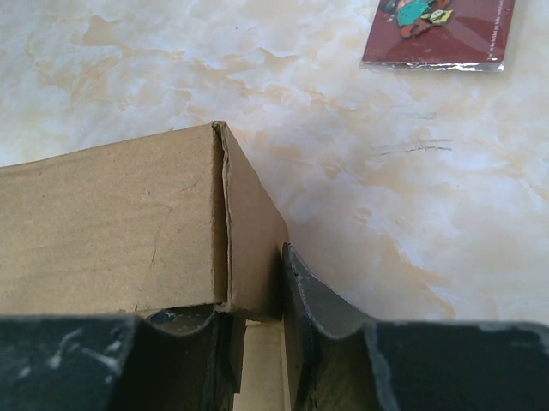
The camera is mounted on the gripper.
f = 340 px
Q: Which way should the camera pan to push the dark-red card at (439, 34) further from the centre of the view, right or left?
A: left
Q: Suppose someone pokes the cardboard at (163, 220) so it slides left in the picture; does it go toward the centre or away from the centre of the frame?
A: away from the centre
